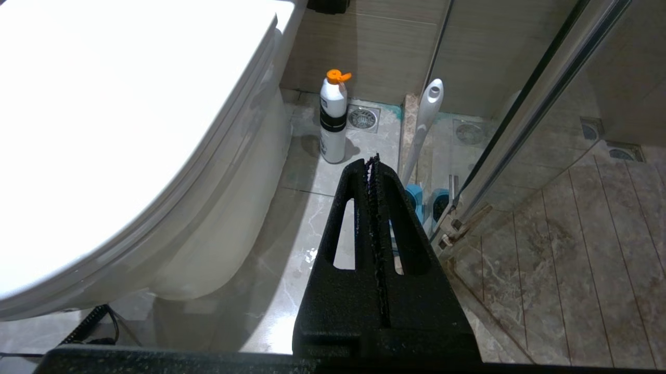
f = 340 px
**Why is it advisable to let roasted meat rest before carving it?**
Resting allows the meat to retain more of its juices when it is carved.

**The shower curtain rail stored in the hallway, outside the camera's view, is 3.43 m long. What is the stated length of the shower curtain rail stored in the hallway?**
3.43 m.

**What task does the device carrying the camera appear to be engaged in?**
It appears to be reaching down towards cleaning items on a bathroom floor.

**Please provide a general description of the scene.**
The photo looks down at a tiled bathroom floor, with a white toilet on the left and a glass partition on the right. A white bottle with an orange top stands near the far wall, and a long white handle leans beside the glass. A black gripper extends into the view from the bottom edge.

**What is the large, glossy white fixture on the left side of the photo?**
A toilet.

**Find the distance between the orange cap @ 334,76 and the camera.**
0.711 m

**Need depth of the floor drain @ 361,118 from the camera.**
1.013 m

